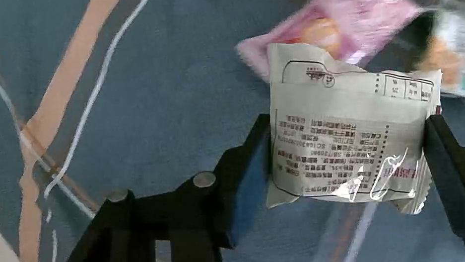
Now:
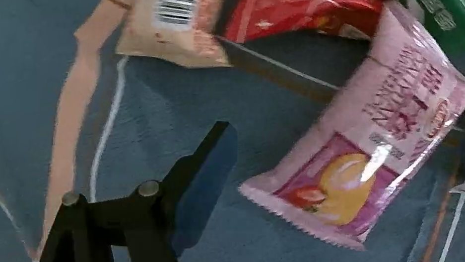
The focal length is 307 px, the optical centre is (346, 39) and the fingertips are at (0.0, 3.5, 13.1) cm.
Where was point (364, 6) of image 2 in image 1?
out of view
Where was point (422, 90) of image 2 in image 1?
out of view
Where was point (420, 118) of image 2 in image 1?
[376, 10]
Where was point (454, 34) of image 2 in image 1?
out of view
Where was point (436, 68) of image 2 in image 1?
out of view
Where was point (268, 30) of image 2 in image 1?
out of view
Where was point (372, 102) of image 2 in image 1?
out of view
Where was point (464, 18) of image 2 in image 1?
out of view
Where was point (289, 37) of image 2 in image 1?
out of view
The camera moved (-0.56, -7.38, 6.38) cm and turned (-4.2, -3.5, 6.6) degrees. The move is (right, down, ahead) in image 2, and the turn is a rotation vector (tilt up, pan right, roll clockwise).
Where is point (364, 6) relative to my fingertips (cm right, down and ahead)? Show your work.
Same point in image 1: out of view, so can't triangulate
Depth by eye ≈ 15.2 cm
Right of the camera = (x - centre x) · depth / focal length = (364 - 346) · 15.2 / 307 = 0.9 cm
Down from the camera = (y - centre y) · depth / focal length = (6 - 39) · 15.2 / 307 = -1.6 cm
From the fingertips = (right, down, depth) - fingertips = (0.9, -1.6, 15.2) - (0.0, 3.5, 13.1) = (0.9, -5.1, 2.1) cm
Between the fingers? no
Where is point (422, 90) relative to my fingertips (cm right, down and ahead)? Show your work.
Same point in image 1: out of view, so can't triangulate
Depth by eye ≈ 14.1 cm
Right of the camera = (x - centre x) · depth / focal length = (422 - 346) · 14.1 / 307 = 3.5 cm
Down from the camera = (y - centre y) · depth / focal length = (90 - 39) · 14.1 / 307 = 2.3 cm
From the fingertips = (right, down, depth) - fingertips = (3.5, 2.3, 14.1) - (0.0, 3.5, 13.1) = (3.5, -1.2, 1.0) cm
Between the fingers? maybe
